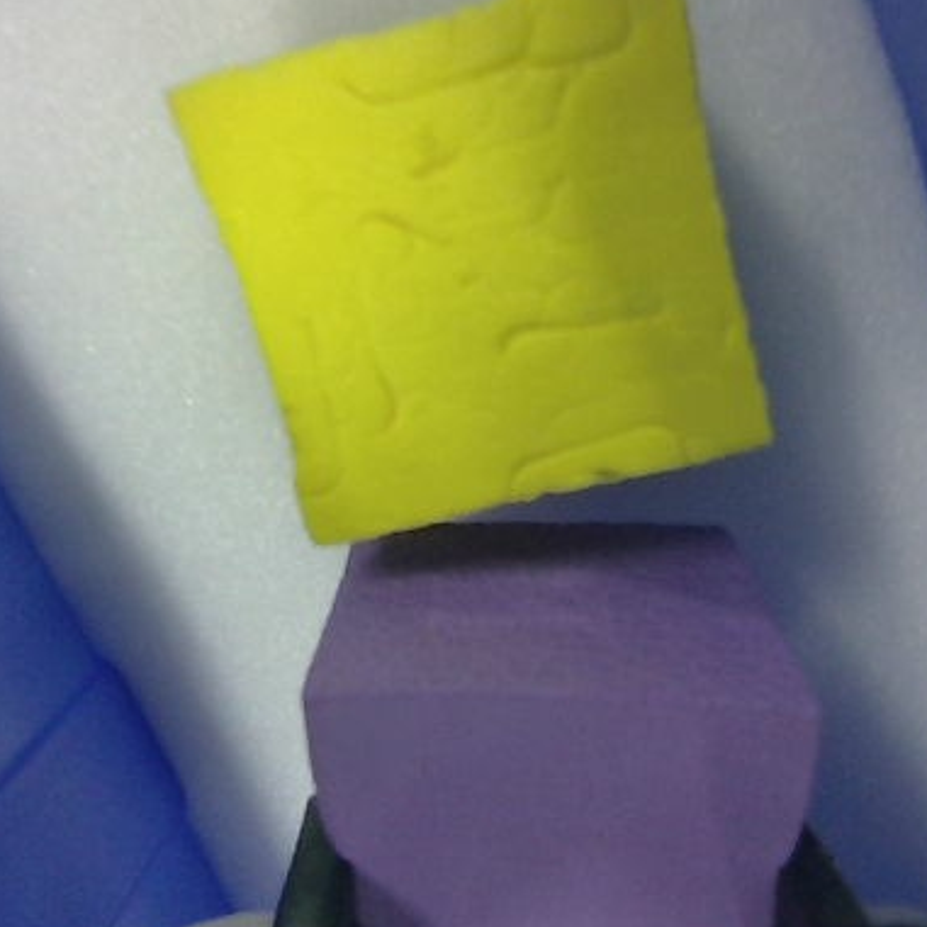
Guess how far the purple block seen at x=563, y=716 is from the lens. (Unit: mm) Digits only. 125
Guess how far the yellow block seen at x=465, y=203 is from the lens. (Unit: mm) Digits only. 137
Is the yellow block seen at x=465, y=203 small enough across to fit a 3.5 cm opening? no
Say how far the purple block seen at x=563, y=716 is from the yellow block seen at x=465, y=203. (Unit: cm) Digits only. 6.2
